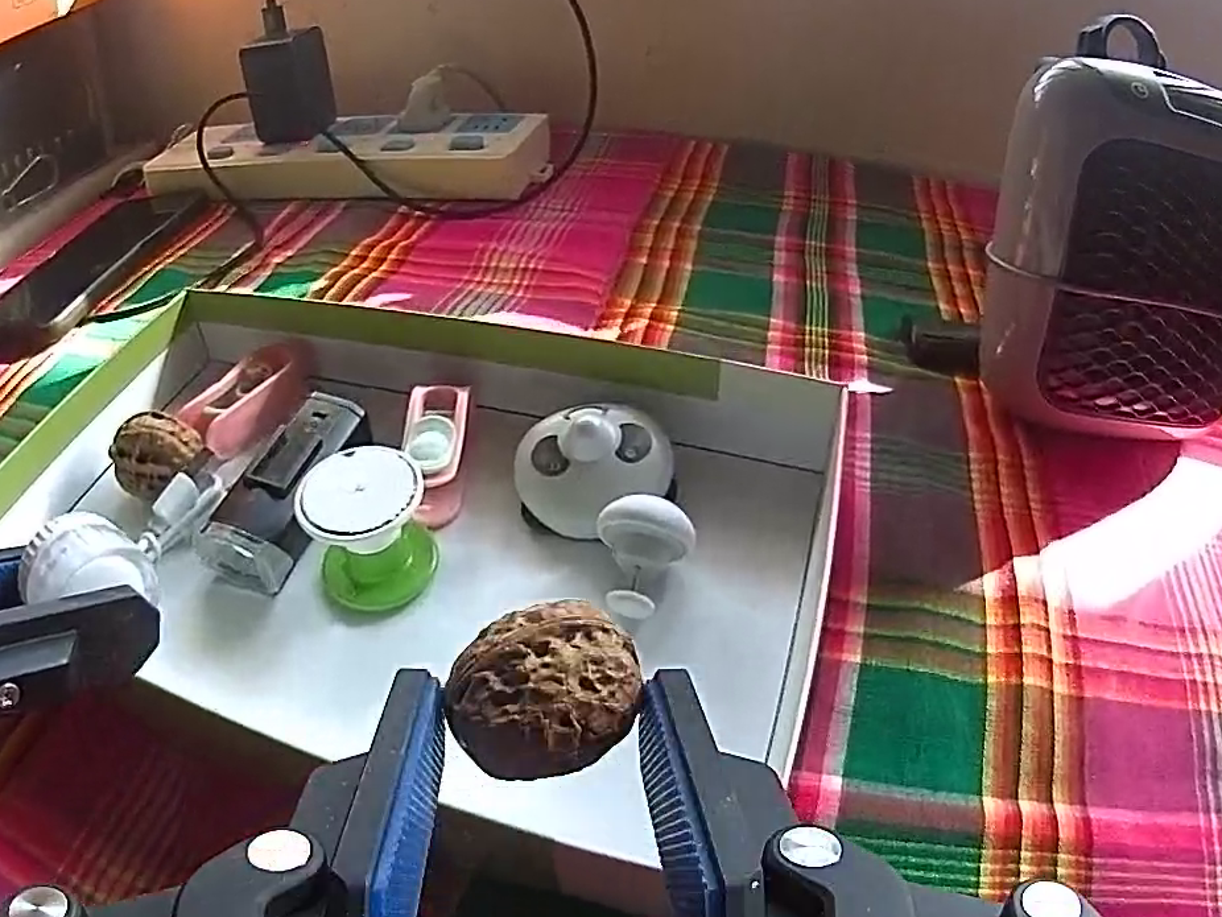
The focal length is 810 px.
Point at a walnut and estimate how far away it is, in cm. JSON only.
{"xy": [549, 686], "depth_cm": 10.9}
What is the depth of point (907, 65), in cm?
38.6
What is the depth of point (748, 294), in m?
0.327
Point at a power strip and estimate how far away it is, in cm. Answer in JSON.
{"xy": [483, 156], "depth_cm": 39.1}
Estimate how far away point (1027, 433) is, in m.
0.253
